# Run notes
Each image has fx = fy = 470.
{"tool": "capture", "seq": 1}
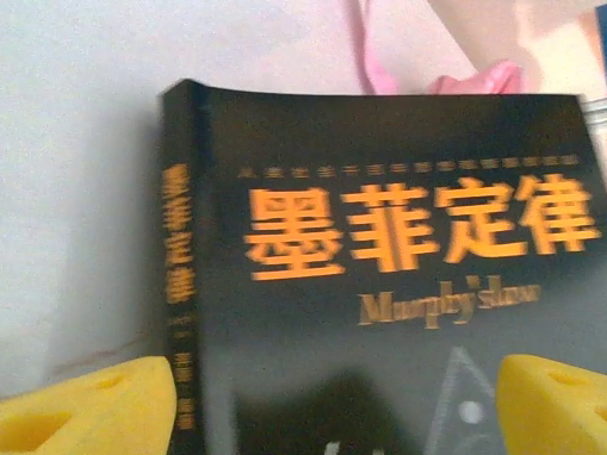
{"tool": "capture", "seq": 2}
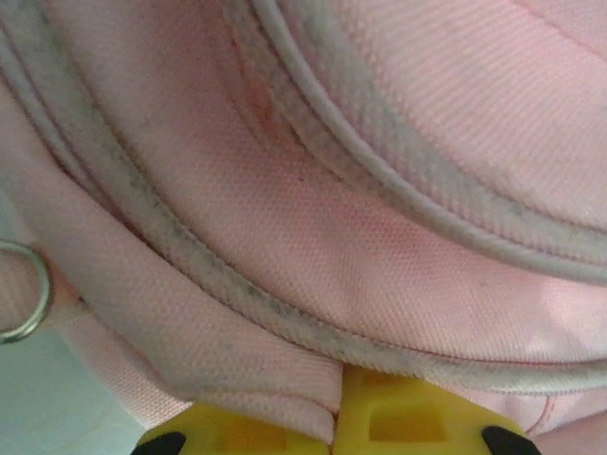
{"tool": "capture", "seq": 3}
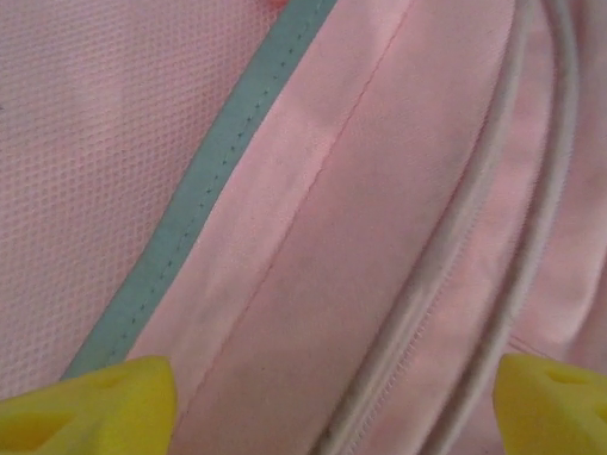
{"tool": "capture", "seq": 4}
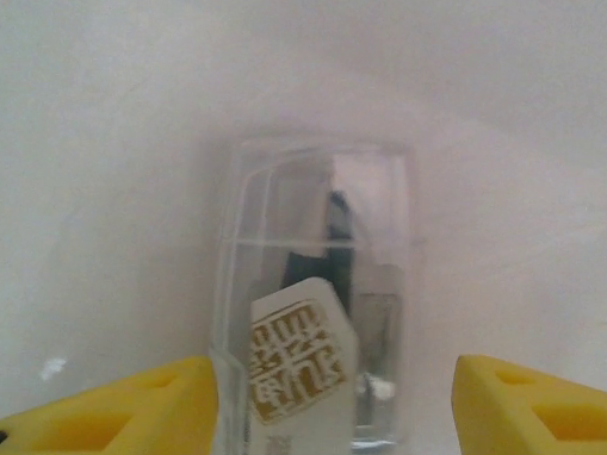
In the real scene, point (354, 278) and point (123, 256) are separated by 5.4 cm, point to point.
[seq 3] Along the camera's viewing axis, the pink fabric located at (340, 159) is 11.9 cm out.
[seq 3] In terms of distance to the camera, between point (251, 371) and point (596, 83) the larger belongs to point (596, 83).
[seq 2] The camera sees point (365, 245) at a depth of 8.3 cm.
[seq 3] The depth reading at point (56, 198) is 11.5 cm.
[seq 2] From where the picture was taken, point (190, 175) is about 7.9 cm away.
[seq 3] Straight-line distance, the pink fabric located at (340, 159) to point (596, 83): 8.9 cm.
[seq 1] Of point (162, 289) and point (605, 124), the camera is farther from point (605, 124).
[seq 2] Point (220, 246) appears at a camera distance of 7.9 cm.
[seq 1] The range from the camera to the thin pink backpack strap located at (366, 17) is 28.6 cm.
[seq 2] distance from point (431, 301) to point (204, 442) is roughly 4.5 cm
